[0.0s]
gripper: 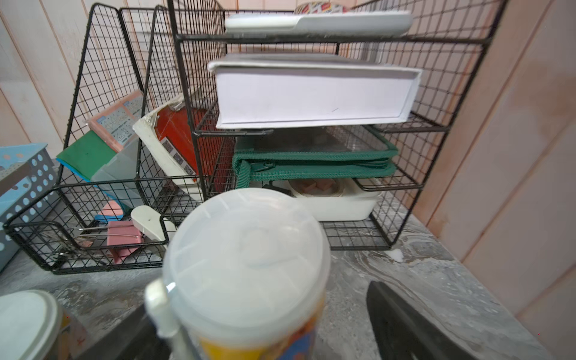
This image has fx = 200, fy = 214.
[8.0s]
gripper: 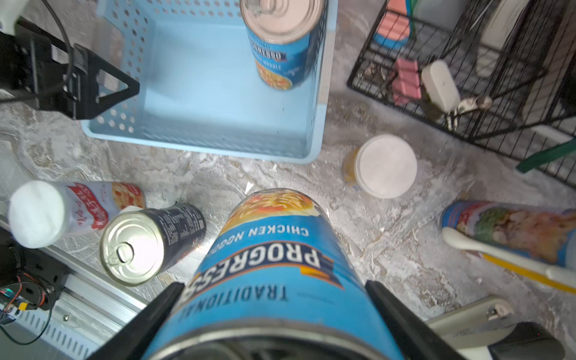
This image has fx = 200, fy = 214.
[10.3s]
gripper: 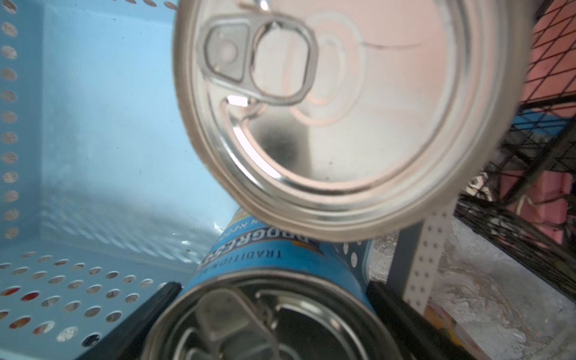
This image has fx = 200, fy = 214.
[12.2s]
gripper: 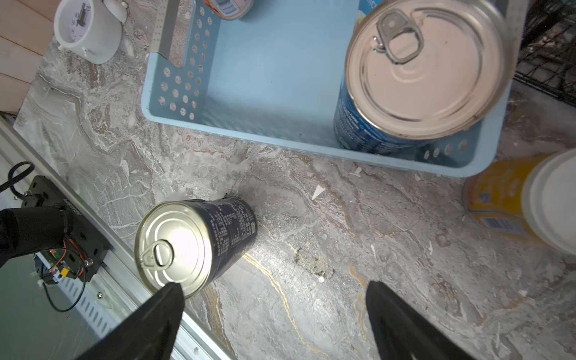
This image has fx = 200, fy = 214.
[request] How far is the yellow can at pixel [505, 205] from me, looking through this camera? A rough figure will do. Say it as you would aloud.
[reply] one hundred fifty-four millimetres
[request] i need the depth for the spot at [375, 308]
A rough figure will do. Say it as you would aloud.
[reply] eighty-eight millimetres
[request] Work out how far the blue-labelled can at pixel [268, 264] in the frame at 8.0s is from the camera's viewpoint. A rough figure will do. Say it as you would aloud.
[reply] sixty-five millimetres
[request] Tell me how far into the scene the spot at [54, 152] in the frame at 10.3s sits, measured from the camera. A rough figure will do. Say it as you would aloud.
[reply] one hundred eighty millimetres
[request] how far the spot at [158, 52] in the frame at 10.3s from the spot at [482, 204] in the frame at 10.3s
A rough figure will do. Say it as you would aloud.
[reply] two hundred seventy-five millimetres
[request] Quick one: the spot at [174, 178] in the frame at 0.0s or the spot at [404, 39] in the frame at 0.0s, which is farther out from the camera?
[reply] the spot at [174, 178] in the frame at 0.0s
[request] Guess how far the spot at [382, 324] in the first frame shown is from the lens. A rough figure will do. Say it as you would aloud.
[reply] eighty-four millimetres
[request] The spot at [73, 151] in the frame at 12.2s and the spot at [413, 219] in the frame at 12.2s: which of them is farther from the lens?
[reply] the spot at [73, 151] in the frame at 12.2s
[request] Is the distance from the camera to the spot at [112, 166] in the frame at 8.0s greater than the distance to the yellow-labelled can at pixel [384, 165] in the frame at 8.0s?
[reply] yep
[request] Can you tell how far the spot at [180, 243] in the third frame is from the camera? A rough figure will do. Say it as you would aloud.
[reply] one hundred eighty-one millimetres
